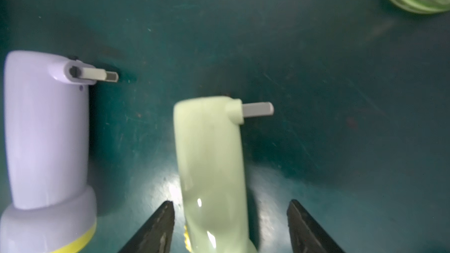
Prompt: Up or down, going by the wrist camera, to point the end effector at the pale green flashlight at [210, 176]?
A. down
B. up
Response: B.

Prompt: From where this photo was taken, how far away is the pale green flashlight at [210, 176]?
A. 131 mm
B. 48 mm
C. 79 mm
D. 29 mm
Response: C.

